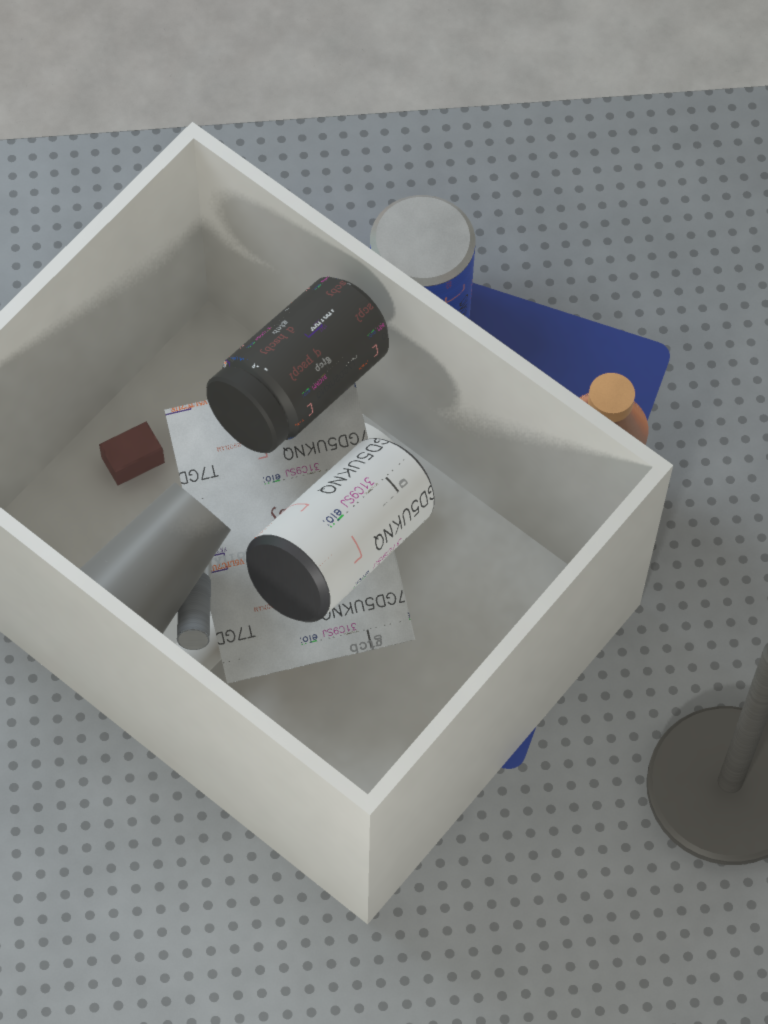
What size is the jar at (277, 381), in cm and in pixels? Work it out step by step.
True size ≈ 12.6 cm
Opposite edges: (225, 429), (370, 299)
Apparent size = sqrt((370 - 225)^2 + (429 - 299)^2) = 195 px
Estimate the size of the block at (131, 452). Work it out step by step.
True size ≈ 4.0 cm
Opposite edges: (106, 465), (157, 440)
Apparent size = sqrt((157 - 106)^2 + (465 - 440)^2) = 57 px
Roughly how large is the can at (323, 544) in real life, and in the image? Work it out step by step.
True size ≈ 13.3 cm
Opposite edges: (265, 600), (414, 458)
Apparent size = sqrt((414 - 265)^2 + (600 - 458)^2) = 206 px
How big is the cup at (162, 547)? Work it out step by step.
True size ≈ 8.0 cm
Opposite edges: (121, 601), (198, 502)
Apparent size = sqrt((198 - 121)^2 + (601 - 502)^2) = 125 px
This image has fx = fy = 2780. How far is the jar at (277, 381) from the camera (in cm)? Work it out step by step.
Depth = focal length * true size / apparent size = 2780 * 12.6 / 195 = 179.6 cm
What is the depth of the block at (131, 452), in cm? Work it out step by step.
Depth = focal length * true size / apparent size = 2780 * 4.0 / 57 = 195.1 cm
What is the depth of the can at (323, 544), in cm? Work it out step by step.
Depth = focal length * true size / apparent size = 2780 * 13.3 / 206 = 179.5 cm
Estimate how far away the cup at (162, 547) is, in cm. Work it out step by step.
Depth = focal length * true size / apparent size = 2780 * 8.0 / 125 = 177.9 cm
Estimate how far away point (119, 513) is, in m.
1.966
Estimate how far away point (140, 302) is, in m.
1.940
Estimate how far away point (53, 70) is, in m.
3.178
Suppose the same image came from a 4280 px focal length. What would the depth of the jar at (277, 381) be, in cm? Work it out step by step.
Depth = focal length * true size / apparent size = 4280 * 12.6 / 195 = 276.6 cm
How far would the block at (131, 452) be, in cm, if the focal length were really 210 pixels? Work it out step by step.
Depth = focal length * true size / apparent size = 210 * 4.0 / 57 = 14.7 cm
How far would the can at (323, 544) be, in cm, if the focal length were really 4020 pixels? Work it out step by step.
Depth = focal length * true size / apparent size = 4020 * 13.3 / 206 = 259.5 cm
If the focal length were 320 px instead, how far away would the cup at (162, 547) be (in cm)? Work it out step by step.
Depth = focal length * true size / apparent size = 320 * 8.0 / 125 = 20.5 cm
